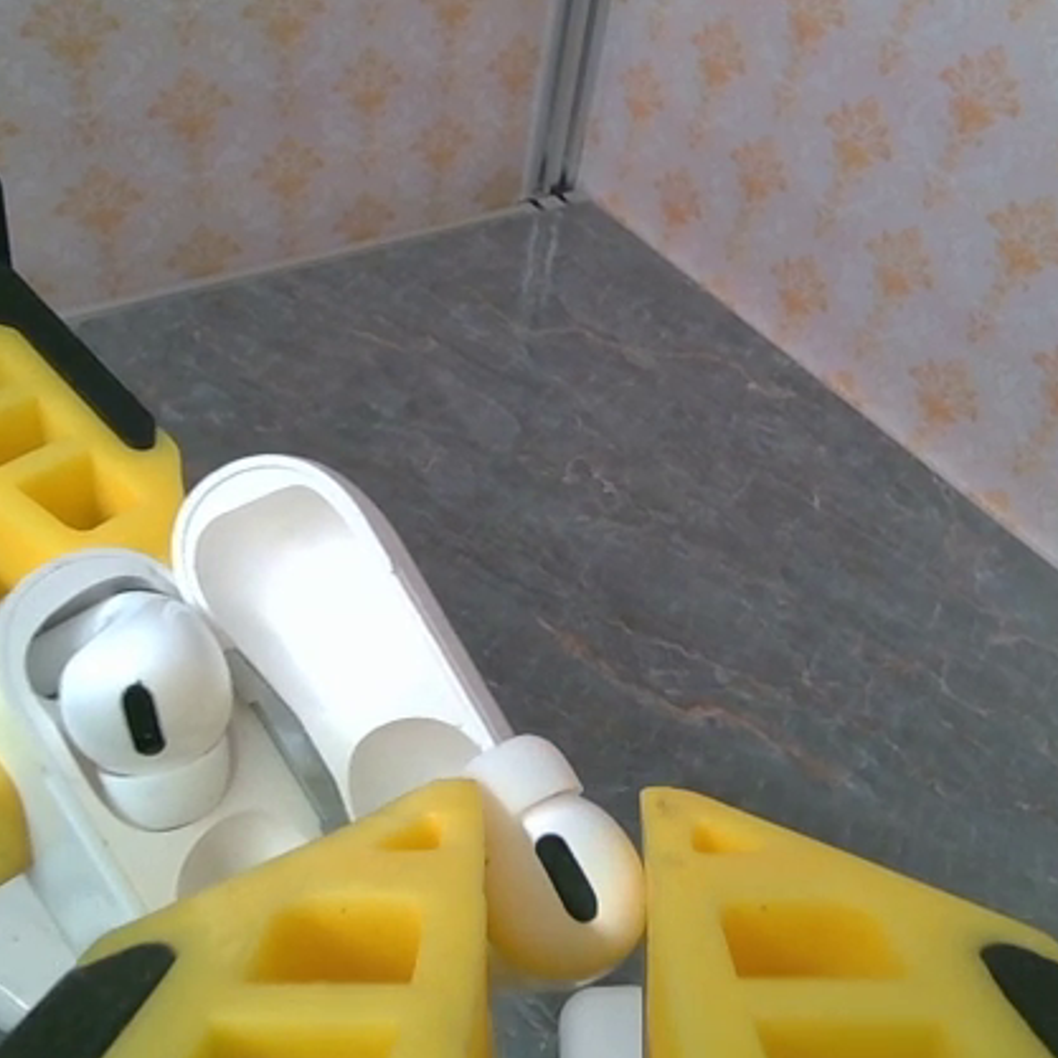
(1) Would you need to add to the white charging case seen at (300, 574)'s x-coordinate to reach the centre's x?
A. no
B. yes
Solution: B
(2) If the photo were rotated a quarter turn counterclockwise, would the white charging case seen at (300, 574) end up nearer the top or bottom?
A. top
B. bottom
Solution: B
